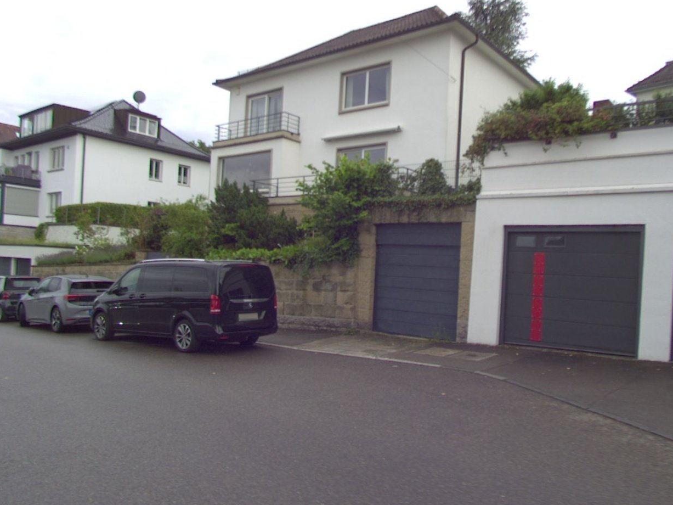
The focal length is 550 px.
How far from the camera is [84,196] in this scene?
38686 millimetres

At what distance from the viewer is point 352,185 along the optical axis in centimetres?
1412

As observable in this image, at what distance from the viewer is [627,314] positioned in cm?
994

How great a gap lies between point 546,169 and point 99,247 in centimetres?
2104

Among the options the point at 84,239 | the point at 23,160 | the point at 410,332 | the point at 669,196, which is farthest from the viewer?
the point at 23,160

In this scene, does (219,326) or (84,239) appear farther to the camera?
(84,239)

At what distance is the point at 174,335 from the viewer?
37.5 ft

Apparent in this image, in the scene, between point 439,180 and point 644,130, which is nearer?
point 644,130

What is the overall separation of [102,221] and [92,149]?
10.6 meters

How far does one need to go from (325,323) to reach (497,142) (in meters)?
6.26

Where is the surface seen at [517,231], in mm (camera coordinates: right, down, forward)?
(3831, -432, 11408)

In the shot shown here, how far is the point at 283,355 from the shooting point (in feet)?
36.9

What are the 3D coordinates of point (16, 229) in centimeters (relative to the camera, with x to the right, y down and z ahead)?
(-2298, -156, 4043)

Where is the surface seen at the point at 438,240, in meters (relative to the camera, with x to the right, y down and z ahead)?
(2.41, -0.27, 12.82)

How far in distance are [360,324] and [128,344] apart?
5.54 m

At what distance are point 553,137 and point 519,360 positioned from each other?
15.0ft

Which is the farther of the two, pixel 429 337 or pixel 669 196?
pixel 429 337

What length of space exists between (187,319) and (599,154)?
889cm

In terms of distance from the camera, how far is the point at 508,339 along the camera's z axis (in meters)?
11.4

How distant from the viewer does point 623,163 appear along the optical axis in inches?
401

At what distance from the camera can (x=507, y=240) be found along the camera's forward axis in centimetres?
1154

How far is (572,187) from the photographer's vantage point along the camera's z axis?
10764 millimetres

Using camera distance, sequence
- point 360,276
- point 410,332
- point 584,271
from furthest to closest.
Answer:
point 360,276, point 410,332, point 584,271
